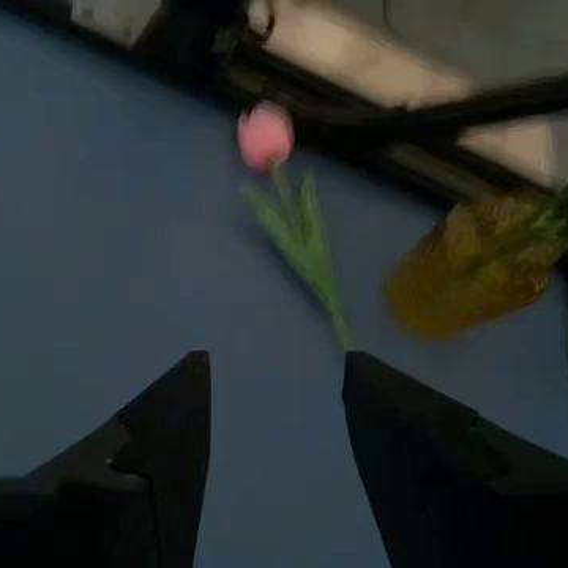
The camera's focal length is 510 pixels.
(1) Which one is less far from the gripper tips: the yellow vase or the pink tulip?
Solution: yellow vase
